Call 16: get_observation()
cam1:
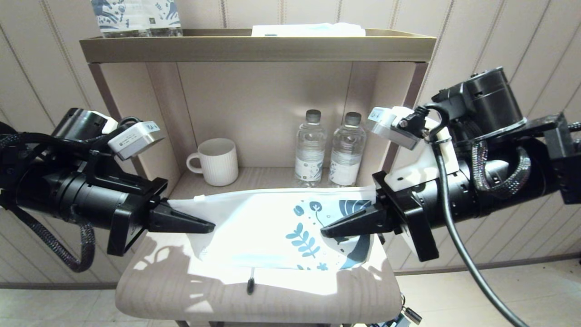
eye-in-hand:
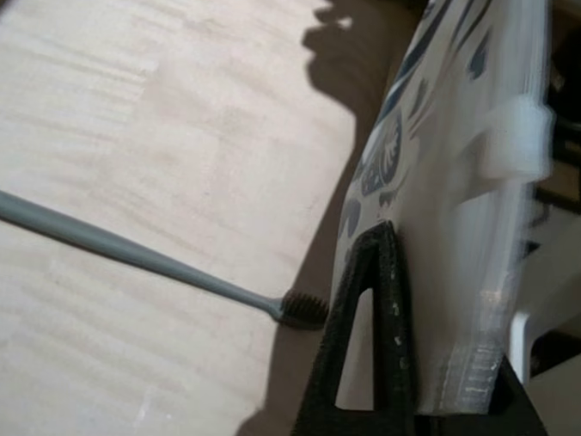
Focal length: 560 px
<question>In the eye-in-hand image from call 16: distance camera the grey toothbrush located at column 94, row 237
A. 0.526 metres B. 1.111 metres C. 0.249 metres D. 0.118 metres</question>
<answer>C</answer>
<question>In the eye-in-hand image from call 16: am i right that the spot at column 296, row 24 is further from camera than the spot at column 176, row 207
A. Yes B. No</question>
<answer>A</answer>
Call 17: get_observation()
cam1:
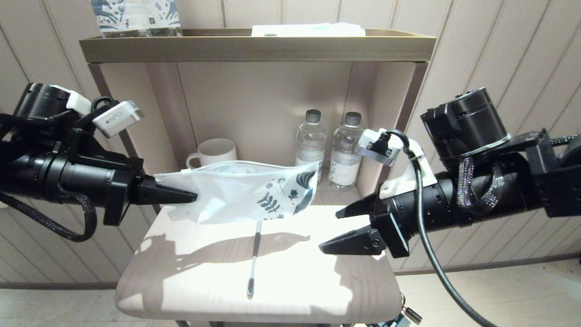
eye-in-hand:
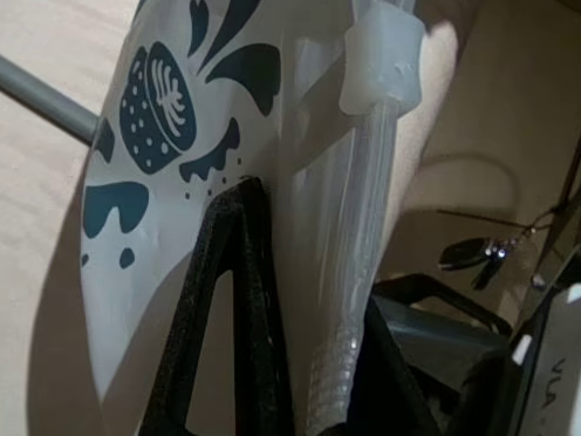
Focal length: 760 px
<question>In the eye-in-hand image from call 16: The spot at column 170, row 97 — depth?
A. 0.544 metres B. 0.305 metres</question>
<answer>B</answer>
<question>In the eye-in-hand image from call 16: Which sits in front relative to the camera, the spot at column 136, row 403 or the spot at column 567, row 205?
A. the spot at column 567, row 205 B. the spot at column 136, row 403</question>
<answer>B</answer>
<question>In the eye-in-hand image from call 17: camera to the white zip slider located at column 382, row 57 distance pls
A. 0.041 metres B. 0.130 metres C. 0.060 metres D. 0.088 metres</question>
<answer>D</answer>
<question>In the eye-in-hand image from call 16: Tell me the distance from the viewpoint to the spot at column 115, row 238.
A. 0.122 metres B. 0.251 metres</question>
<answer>B</answer>
